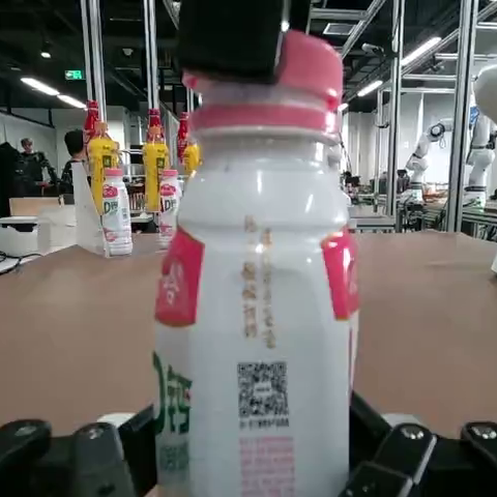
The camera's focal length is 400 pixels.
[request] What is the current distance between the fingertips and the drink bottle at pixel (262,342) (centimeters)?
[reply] 6.8
